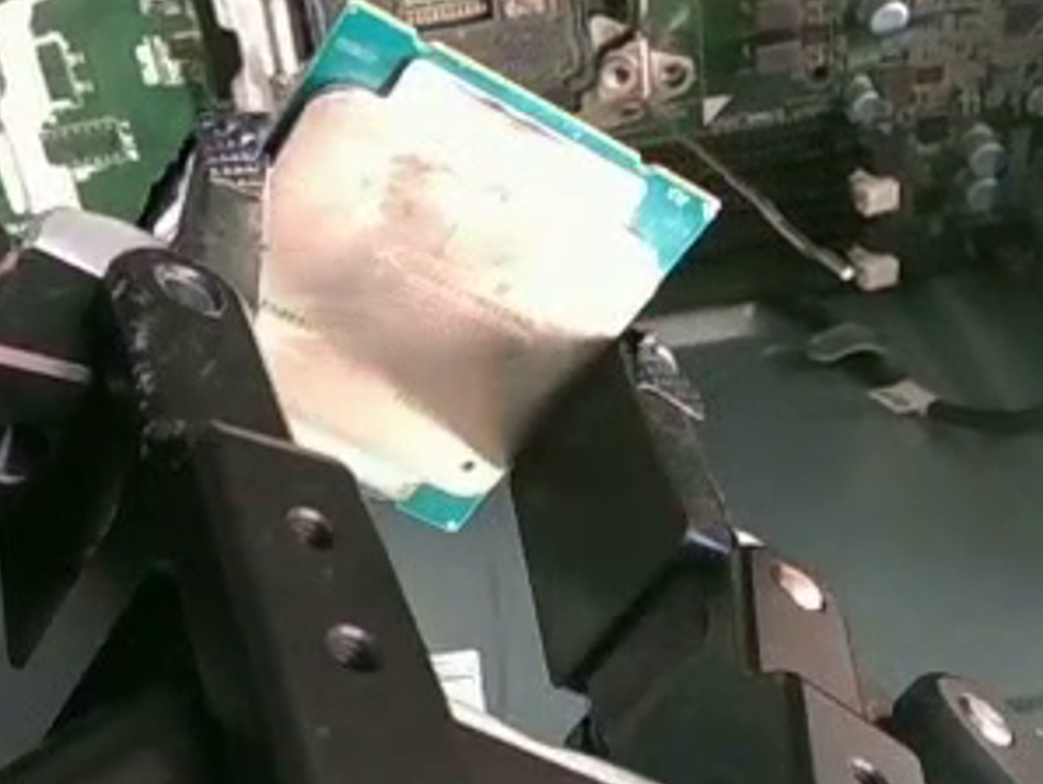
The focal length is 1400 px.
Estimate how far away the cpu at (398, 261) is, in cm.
14.9
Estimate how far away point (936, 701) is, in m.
0.11
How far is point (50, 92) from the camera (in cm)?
31.3
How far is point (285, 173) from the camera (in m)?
0.14
